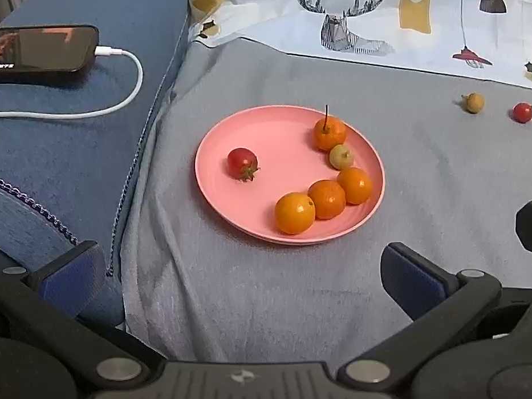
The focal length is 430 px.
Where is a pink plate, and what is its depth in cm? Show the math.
Pixel: (223, 196)
Edge pixels: (195, 175), (384, 175)
Span in pixels = 384 - 195 = 189 px
Actual span ≈ 19.9 cm
Depth = focal length * actual span / span in pixels = 430 * 19.9 / 189 = 45.3 cm
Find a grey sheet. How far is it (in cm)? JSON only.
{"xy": [315, 70], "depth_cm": 62.3}
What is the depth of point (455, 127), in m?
0.536
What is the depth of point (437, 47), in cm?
68.6
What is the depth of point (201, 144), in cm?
45.4
